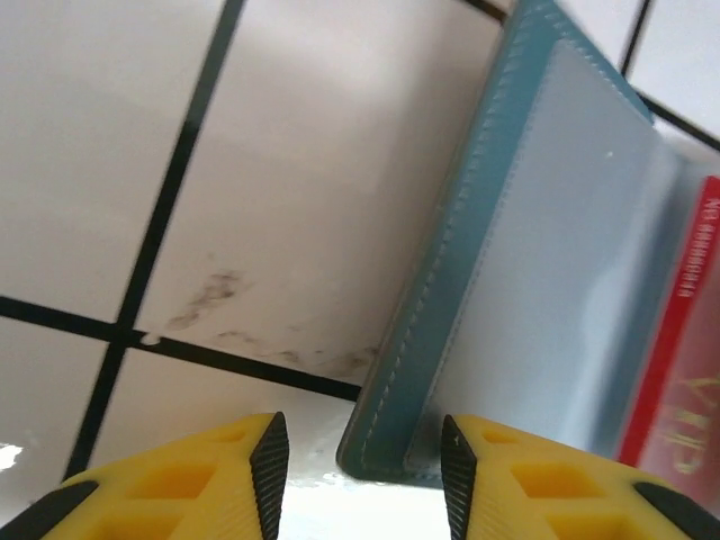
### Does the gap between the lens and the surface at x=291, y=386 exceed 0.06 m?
Yep.

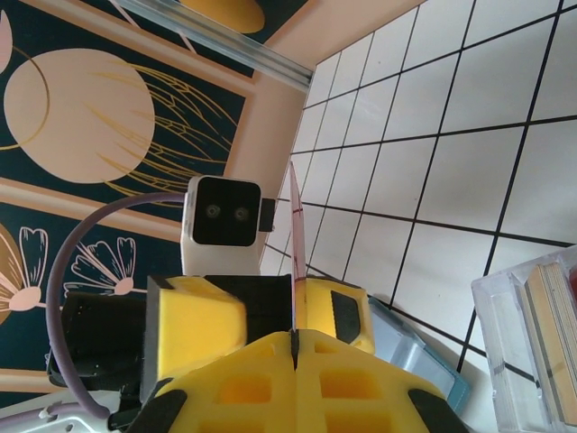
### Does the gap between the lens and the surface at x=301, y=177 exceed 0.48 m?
Yep.

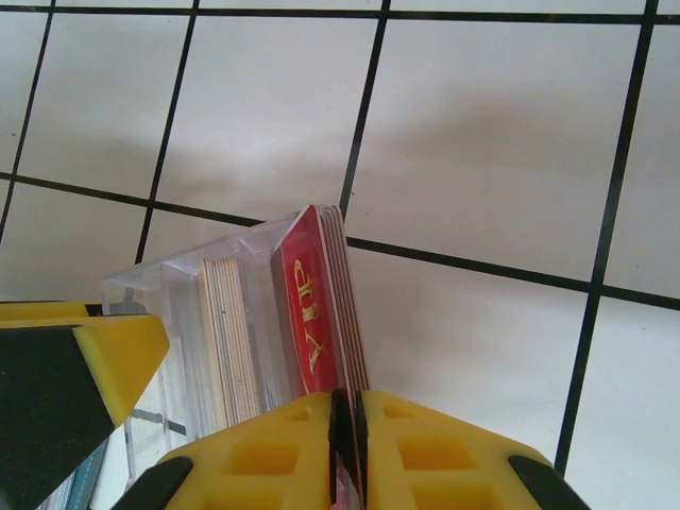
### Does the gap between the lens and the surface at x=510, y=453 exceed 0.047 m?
Yep.

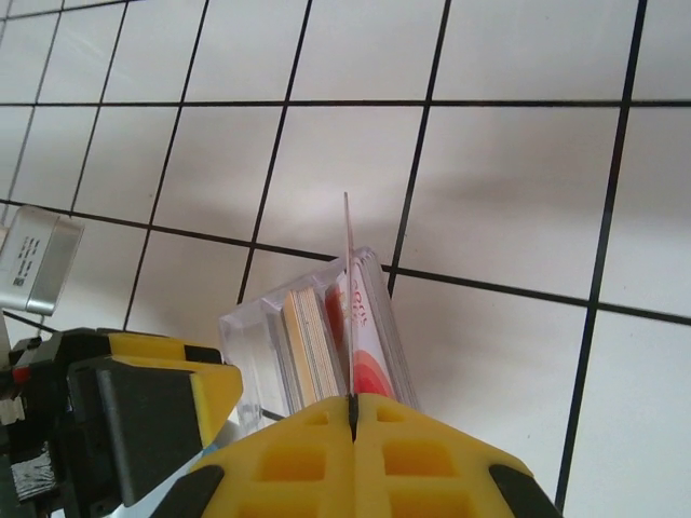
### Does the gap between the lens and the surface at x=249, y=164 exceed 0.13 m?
Yep.

